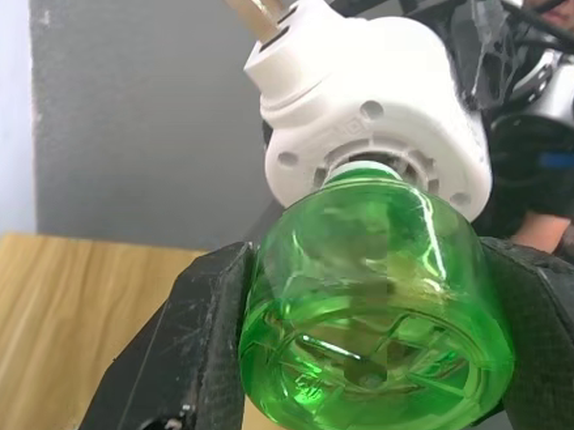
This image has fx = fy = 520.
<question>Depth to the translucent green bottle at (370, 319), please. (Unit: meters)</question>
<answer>0.078 meters</answer>
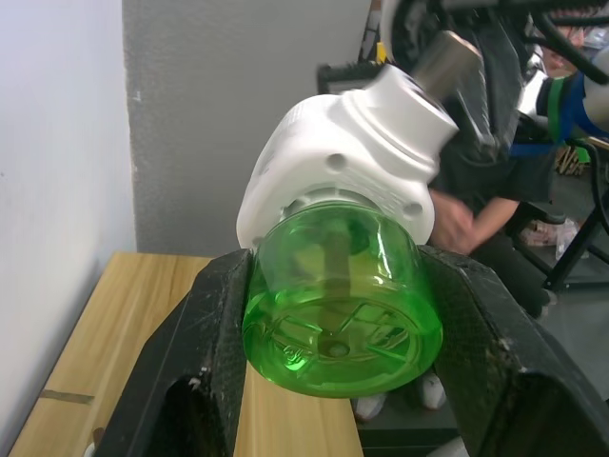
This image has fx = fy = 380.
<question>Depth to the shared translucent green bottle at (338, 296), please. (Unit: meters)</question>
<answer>0.075 meters</answer>
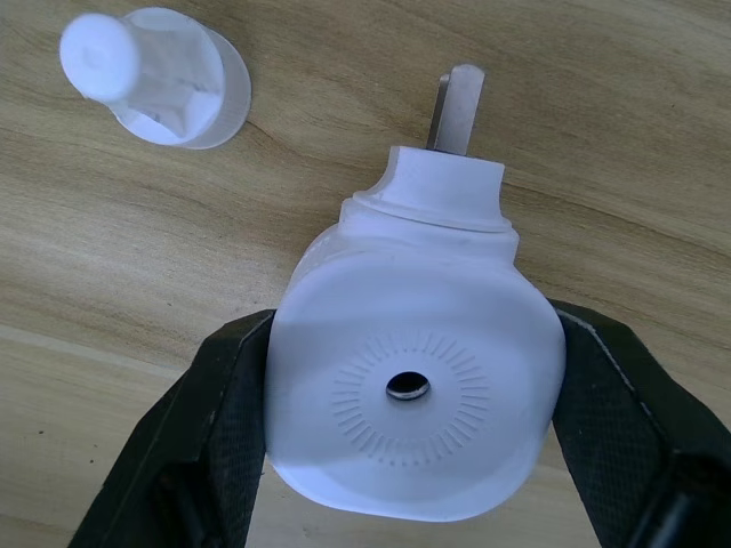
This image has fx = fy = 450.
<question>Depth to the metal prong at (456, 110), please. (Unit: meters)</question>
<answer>0.086 meters</answer>
